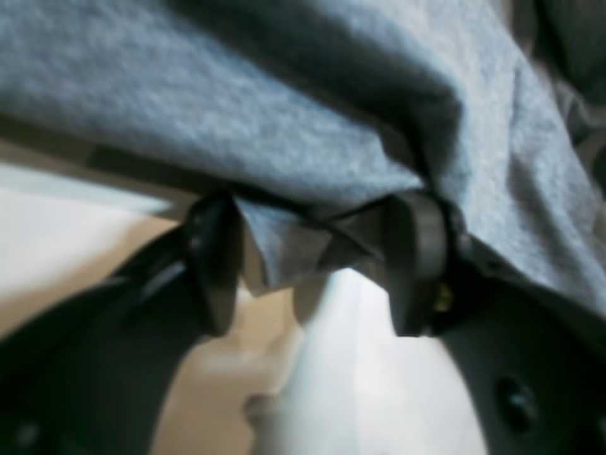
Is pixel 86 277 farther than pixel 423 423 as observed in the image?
No

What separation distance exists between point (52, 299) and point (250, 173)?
0.208ft

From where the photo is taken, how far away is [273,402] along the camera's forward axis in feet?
0.385

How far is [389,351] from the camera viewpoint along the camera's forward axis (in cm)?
13.2

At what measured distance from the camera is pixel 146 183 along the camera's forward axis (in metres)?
0.103

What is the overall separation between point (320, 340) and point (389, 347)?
2.9 centimetres

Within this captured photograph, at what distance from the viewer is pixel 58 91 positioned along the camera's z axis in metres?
0.076

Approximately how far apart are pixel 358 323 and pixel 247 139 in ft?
0.260

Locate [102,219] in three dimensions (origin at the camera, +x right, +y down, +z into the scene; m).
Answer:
(-0.056, -0.002, 0.099)

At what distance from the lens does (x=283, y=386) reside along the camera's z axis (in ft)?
0.389

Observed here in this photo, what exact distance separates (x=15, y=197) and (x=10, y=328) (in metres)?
0.034

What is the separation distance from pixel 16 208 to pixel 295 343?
90mm

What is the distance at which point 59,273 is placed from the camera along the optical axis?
95mm

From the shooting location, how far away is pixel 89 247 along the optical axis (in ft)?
0.322

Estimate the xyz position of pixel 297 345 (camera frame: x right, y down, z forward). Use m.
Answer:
(-0.002, 0.042, 0.121)

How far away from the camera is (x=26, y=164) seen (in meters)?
0.094

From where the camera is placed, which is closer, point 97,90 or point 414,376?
point 97,90

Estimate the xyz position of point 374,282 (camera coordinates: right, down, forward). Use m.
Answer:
(0.028, 0.021, 0.130)

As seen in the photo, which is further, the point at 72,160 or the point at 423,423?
the point at 423,423

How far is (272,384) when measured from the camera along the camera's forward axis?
11.7 centimetres
